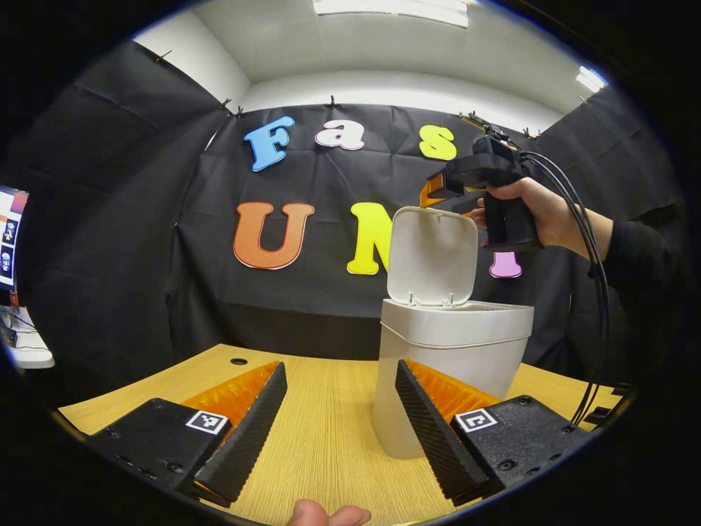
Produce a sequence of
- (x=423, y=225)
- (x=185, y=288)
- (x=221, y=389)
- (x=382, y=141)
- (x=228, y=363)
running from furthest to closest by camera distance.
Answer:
(x=382, y=141) → (x=185, y=288) → (x=228, y=363) → (x=423, y=225) → (x=221, y=389)

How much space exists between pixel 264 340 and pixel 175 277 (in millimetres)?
442

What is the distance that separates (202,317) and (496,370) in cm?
89.9

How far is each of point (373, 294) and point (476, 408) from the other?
0.704 m

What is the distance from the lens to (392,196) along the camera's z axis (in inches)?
34.04

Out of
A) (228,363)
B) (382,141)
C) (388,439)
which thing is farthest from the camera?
(382,141)

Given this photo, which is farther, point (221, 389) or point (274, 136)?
point (274, 136)

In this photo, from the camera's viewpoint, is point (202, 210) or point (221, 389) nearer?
point (221, 389)

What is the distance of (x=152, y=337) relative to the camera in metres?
0.585

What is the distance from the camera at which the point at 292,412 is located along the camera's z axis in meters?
0.337

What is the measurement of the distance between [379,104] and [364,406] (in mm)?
1391

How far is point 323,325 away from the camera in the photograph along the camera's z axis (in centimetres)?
74.3

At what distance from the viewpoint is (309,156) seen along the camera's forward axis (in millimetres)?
892

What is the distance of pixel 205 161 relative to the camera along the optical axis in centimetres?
79.5

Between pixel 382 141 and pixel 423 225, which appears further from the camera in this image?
pixel 382 141

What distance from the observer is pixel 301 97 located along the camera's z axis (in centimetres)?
96.1

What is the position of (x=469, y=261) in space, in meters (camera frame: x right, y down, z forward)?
(0.229, -0.004, 0.407)

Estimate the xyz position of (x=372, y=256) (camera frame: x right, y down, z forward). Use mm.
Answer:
(75, -25, 807)

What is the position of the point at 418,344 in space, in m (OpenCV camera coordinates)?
(0.070, 0.093, 0.217)

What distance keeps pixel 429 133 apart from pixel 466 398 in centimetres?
121.0

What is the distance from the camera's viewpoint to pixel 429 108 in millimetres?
969

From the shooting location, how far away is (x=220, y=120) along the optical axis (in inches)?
33.88

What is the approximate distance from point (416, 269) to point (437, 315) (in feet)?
0.630
